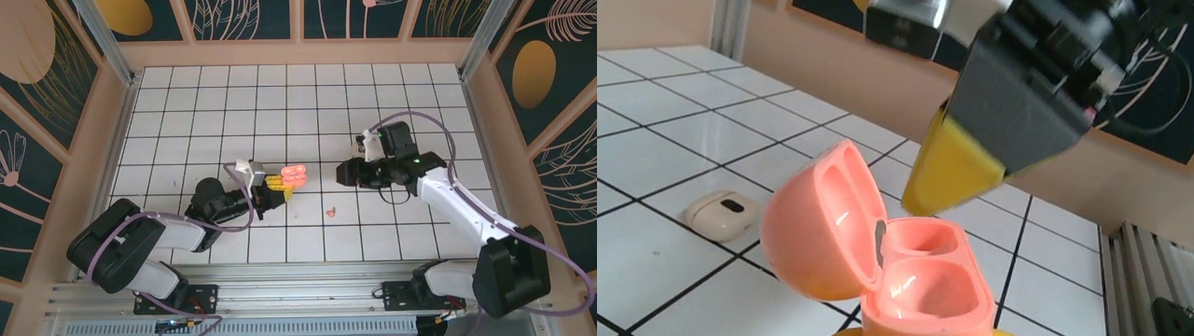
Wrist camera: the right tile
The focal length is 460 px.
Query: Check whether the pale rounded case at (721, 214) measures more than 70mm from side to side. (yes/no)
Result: No
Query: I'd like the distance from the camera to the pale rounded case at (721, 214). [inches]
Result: 13.9
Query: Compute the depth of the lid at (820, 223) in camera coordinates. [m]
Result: 0.067
